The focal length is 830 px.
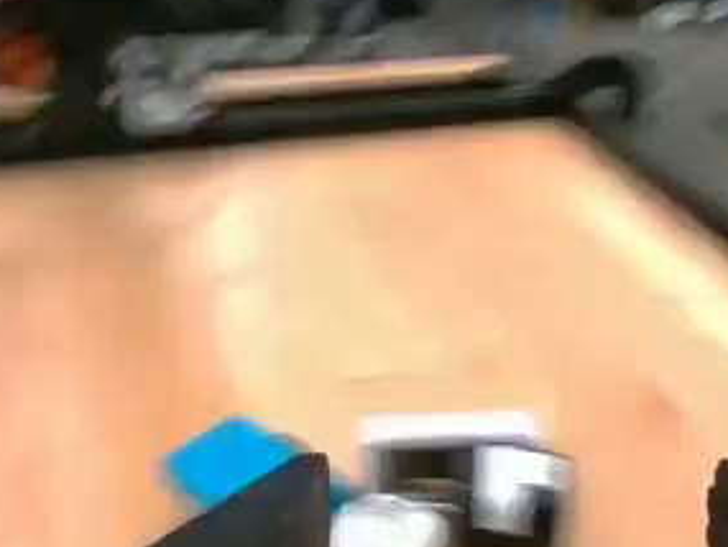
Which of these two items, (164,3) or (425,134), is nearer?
(164,3)

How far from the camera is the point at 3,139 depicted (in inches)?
23.52

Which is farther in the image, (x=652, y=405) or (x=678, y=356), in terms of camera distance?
(x=678, y=356)

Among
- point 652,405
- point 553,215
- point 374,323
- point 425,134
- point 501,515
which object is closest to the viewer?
point 501,515

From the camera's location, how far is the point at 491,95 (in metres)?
0.675

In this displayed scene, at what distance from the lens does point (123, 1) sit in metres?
0.393

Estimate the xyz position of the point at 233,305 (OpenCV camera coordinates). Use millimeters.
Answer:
(-66, 17, 437)

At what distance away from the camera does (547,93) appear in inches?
26.45

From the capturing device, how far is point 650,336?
1.314 feet

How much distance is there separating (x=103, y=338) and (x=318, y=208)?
174mm

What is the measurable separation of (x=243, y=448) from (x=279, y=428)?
55 millimetres

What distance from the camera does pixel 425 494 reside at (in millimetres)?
284

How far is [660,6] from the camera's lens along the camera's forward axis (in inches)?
144.24

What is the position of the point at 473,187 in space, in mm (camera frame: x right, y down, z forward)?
(75, -57, 562)

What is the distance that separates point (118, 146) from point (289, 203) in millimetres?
153

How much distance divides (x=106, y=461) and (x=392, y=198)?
10.82 inches

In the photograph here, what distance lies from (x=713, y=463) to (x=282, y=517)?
0.929ft

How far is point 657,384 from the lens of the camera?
36.5 centimetres

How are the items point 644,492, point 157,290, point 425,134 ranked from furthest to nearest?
point 425,134
point 157,290
point 644,492

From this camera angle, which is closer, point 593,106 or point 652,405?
point 652,405

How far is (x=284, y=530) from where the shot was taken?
83 mm

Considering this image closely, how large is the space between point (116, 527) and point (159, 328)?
13.4cm

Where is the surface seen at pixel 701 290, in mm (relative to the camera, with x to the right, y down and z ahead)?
(184, 9, 437)
